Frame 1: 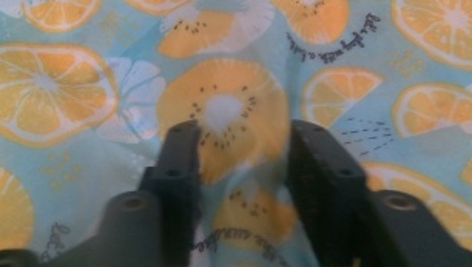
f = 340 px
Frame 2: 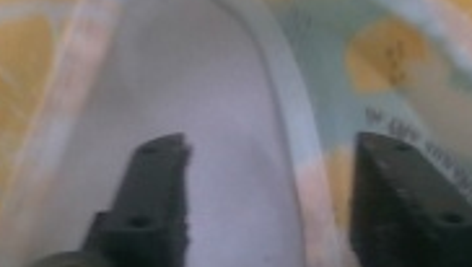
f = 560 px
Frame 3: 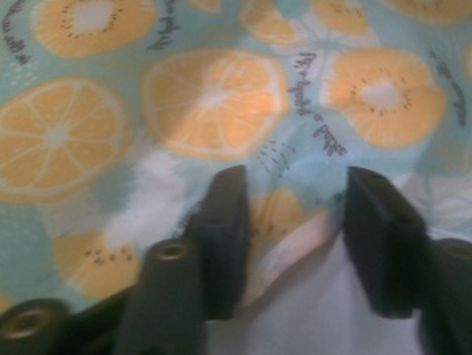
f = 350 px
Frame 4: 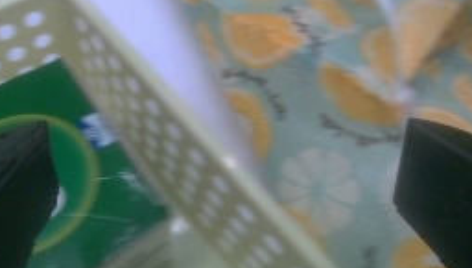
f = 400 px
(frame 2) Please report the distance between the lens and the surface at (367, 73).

0.161m

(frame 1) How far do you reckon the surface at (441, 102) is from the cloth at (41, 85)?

0.150m

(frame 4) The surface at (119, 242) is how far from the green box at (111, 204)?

0.014m

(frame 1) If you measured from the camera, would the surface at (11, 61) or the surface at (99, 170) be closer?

The surface at (99, 170)

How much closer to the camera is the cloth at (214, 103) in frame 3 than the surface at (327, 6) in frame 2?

0.040m

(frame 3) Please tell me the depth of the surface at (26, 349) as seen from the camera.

0.055m

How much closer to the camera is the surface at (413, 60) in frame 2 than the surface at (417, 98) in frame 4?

0.122m

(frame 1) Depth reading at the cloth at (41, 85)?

0.125m

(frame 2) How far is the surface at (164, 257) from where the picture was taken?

0.079m

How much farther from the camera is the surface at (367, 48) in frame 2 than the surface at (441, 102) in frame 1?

0.036m

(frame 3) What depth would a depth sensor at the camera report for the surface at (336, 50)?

0.132m

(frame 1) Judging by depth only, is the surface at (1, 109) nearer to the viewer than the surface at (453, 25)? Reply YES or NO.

YES

